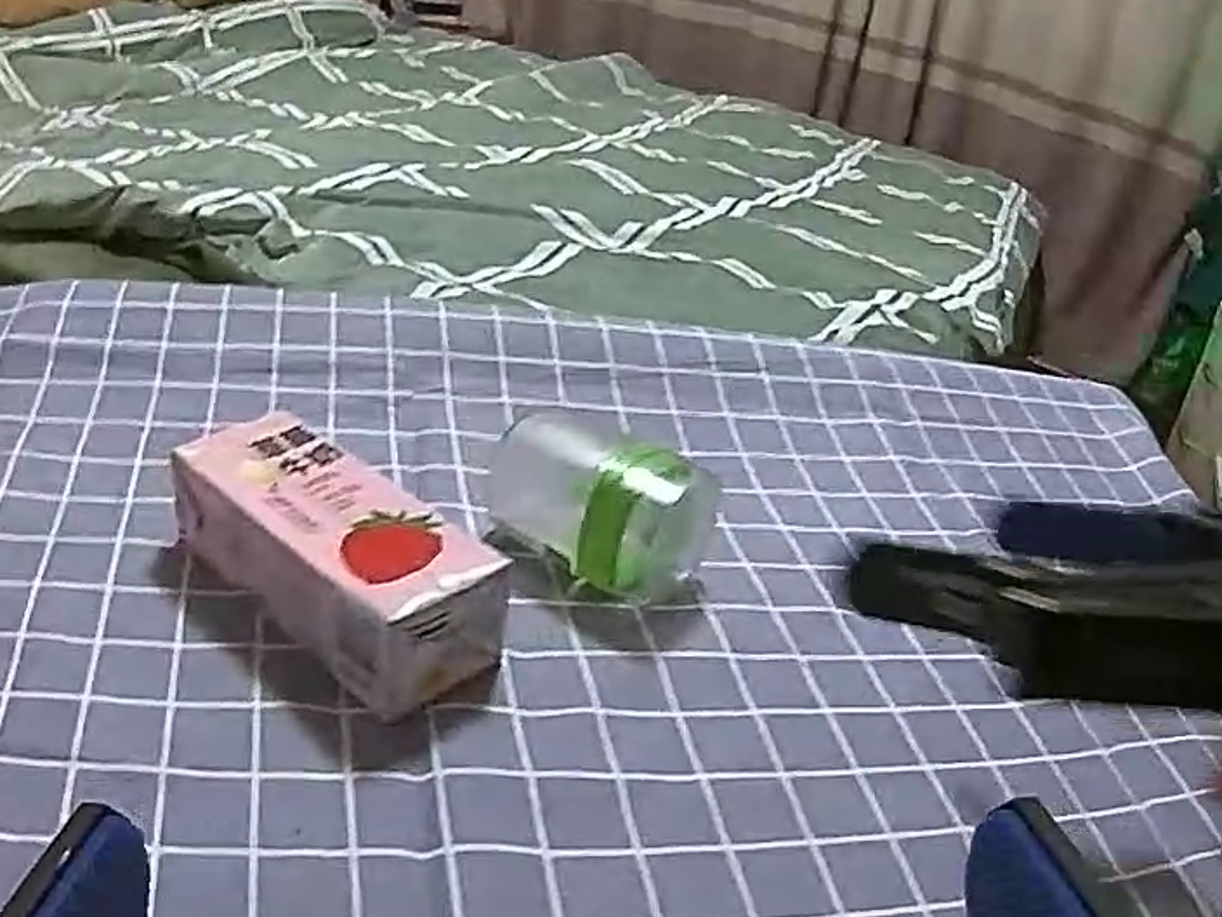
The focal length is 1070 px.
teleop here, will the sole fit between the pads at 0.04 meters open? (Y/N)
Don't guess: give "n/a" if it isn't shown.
n/a

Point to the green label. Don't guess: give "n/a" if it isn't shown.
(x=608, y=502)

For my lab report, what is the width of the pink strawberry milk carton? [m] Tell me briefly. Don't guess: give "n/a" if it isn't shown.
About 0.057 meters.

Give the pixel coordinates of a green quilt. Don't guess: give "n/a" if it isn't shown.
(x=417, y=172)

